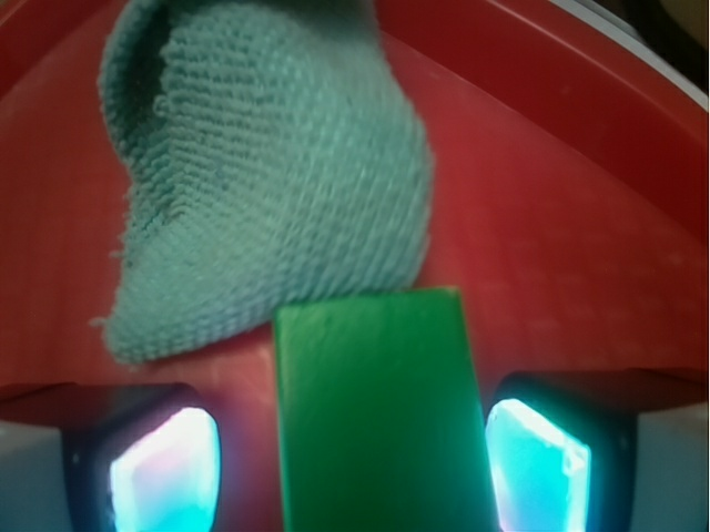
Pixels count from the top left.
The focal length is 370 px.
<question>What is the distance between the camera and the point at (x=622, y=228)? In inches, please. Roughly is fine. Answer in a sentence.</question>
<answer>The camera sees the point at (x=622, y=228) at a depth of 3 inches.</answer>
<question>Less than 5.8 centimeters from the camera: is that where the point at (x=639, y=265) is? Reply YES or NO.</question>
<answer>NO</answer>
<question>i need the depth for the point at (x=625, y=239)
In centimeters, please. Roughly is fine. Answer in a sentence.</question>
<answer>The depth of the point at (x=625, y=239) is 8 centimeters.</answer>
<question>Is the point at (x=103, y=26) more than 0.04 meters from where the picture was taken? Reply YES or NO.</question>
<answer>YES</answer>
